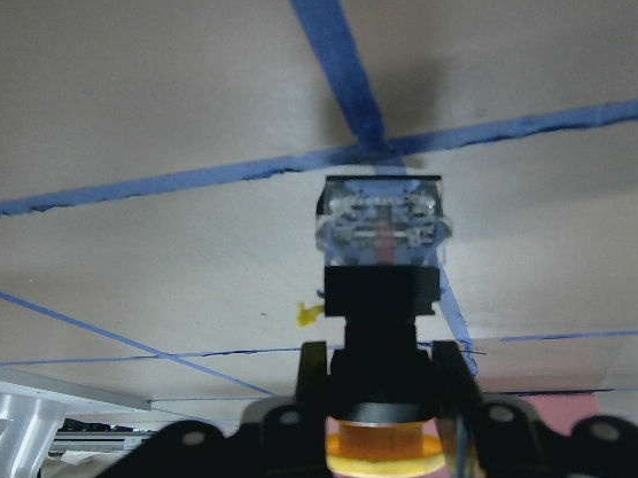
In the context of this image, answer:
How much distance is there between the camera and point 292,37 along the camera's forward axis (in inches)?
4.81

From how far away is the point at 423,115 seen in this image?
14.5cm

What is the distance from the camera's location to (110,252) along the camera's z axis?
0.802ft

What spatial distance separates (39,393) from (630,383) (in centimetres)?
56.3

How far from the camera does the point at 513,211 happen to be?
19.3 cm

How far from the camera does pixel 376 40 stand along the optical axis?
0.400 ft

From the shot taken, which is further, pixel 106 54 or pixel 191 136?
pixel 191 136

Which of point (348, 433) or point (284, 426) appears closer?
point (284, 426)

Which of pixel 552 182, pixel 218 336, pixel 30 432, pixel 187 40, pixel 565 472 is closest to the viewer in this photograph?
pixel 565 472

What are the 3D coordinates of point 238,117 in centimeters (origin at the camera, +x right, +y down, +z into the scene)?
(-2.2, -3.4, 15.0)

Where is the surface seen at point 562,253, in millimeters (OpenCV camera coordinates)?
(104, 6, 225)

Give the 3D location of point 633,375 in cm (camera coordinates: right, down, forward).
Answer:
(27.4, 11.9, 45.5)

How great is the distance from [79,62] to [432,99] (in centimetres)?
8.8

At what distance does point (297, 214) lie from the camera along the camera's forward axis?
203mm

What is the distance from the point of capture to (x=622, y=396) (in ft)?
1.818

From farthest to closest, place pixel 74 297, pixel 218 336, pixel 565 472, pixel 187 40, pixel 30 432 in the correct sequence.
pixel 30 432 > pixel 218 336 > pixel 74 297 > pixel 187 40 > pixel 565 472

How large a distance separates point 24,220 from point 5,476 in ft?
1.504

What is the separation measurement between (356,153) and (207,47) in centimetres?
5.5

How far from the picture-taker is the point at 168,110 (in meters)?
0.149

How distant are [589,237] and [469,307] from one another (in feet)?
0.324

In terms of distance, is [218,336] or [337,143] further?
[218,336]

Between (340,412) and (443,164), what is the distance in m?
0.082

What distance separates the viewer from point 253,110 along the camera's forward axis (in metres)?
0.147
